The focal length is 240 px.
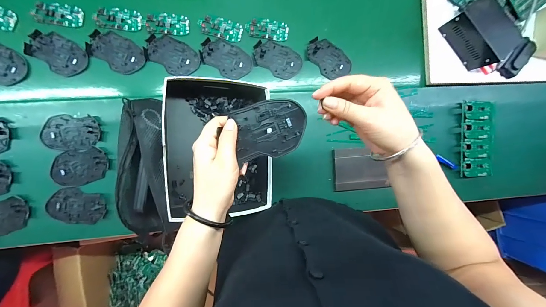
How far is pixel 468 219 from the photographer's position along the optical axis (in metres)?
0.294

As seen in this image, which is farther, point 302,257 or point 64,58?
point 64,58

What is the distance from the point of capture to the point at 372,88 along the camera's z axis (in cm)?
26.2

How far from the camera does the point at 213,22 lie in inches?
20.80

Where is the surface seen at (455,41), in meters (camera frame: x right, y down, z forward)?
(0.430, -0.264, 0.554)

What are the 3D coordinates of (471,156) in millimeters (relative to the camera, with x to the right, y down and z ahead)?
(486, 6, 577)

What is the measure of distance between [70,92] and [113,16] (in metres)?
0.186

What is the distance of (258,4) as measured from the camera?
0.724 meters

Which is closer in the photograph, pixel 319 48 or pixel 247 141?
pixel 247 141

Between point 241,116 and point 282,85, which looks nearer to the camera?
point 241,116

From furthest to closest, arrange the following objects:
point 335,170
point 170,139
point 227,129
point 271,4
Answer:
1. point 271,4
2. point 335,170
3. point 170,139
4. point 227,129

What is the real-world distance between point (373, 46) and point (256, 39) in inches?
13.10

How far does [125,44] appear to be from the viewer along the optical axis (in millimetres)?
509

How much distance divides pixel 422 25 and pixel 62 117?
848mm

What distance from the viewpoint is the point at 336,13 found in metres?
0.687

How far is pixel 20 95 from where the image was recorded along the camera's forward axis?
500 millimetres

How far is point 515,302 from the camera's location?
0.227m

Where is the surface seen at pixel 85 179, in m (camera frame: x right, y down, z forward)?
(-0.405, 0.056, 0.510)

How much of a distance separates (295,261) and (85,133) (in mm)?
520

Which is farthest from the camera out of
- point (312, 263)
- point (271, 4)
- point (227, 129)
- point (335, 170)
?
point (271, 4)

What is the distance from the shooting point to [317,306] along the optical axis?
18.0 centimetres

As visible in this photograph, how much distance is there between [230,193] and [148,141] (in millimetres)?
259

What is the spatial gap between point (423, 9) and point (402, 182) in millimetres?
515
